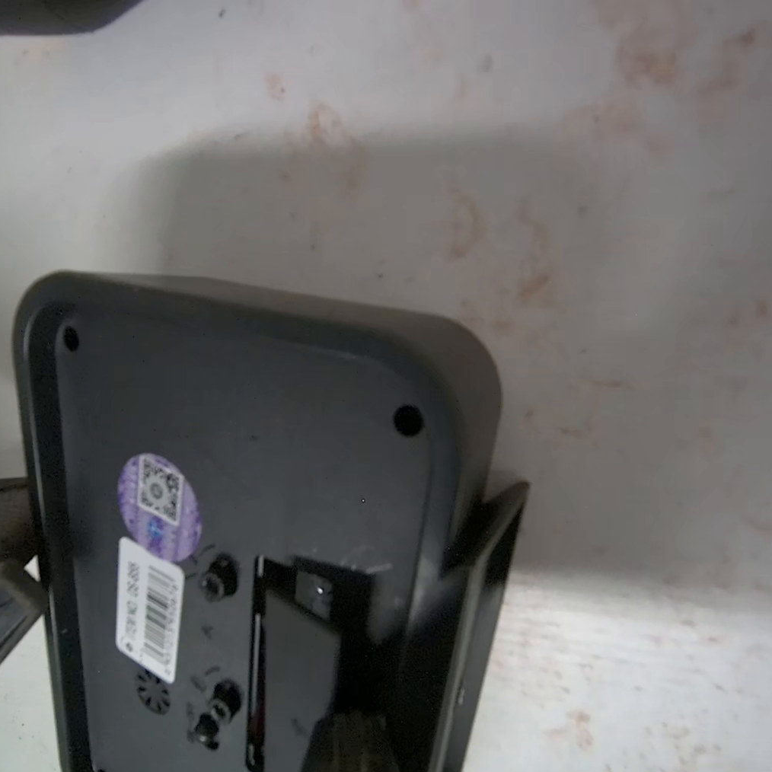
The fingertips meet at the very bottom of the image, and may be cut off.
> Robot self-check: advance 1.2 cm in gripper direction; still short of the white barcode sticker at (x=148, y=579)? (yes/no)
yes
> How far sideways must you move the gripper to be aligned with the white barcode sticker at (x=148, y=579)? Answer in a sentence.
The side offset from the fingertips to the white barcode sticker at (x=148, y=579) works out to 42 mm left.
